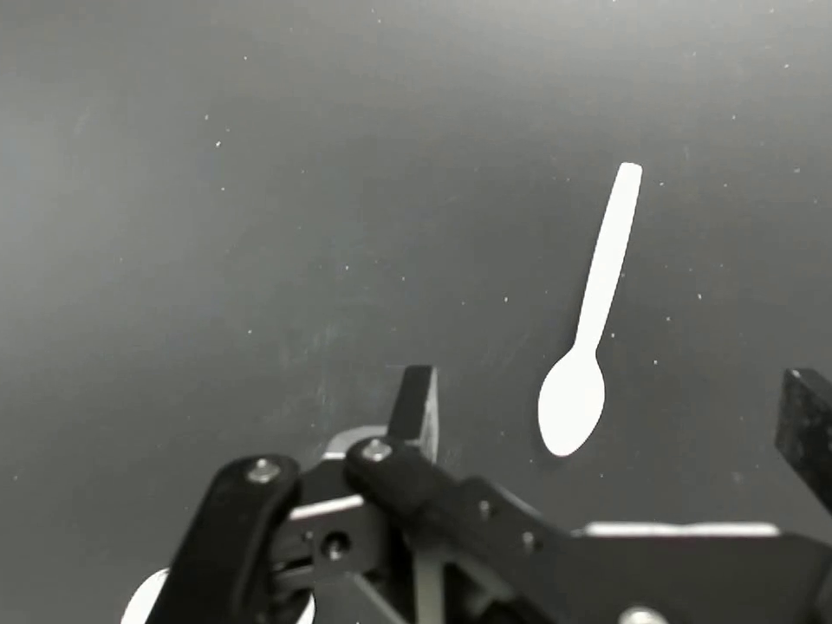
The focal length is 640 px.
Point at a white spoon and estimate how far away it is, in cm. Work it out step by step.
Location: (593, 316)
Edge pixels: (555, 455), (638, 165)
Apparent size = sqrt((638 - 555)^2 + (455 - 165)^2) = 302 px
True size ≈ 15.3 cm
Depth = focal length * true size / apparent size = 640 * 15.3 / 302 = 32.4 cm
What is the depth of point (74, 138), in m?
0.316
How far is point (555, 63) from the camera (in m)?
0.286
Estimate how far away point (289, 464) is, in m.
0.111
